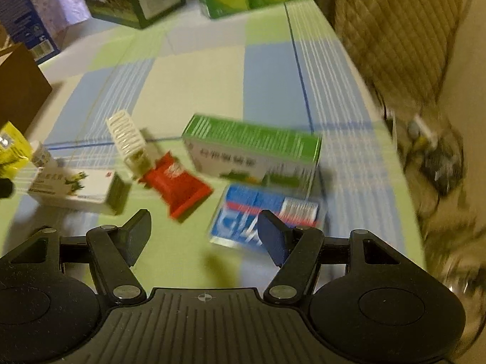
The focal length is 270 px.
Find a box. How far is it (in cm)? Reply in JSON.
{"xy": [279, 159], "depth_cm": 19.8}
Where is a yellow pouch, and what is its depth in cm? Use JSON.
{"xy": [12, 151], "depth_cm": 21.5}
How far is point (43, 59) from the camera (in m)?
0.537
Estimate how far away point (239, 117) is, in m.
0.304
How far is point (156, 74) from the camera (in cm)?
39.0
